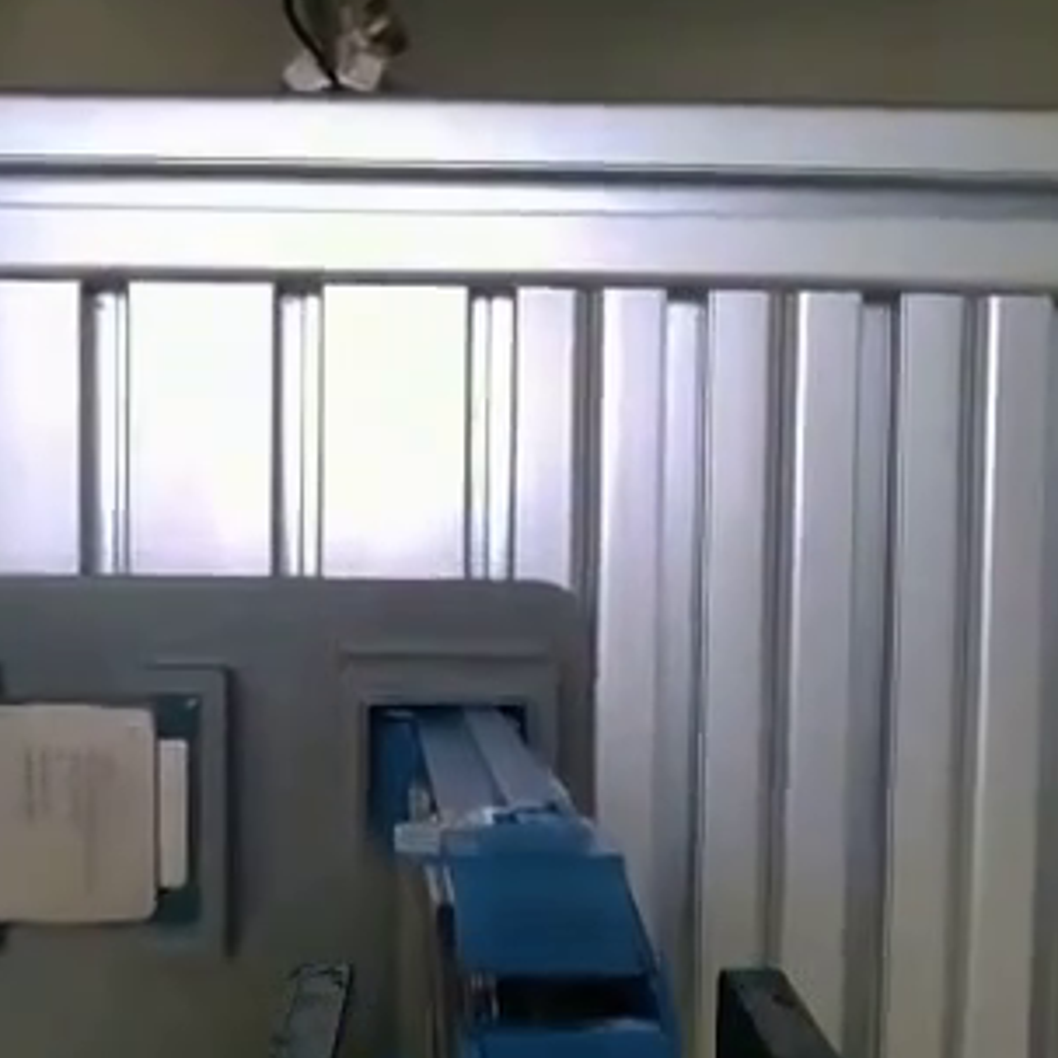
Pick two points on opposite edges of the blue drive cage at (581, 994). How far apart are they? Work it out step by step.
Physical span ≈ 1.9 cm
Endpoints: (453, 1014), (660, 982)
Span in the image = √((660 - 453)² + (1014 - 982)²) = 209 px
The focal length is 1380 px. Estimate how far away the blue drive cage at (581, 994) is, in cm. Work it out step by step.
Depth = focal length · physical span / span in the image = 1380 · 1.9 / 209 = 12.5 cm
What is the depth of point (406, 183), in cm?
28.0
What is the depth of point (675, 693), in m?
0.284
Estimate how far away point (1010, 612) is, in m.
0.285
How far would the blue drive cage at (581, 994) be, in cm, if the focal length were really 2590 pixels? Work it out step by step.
Depth = focal length · physical span / span in the image = 2590 · 1.9 / 209 = 23.5 cm
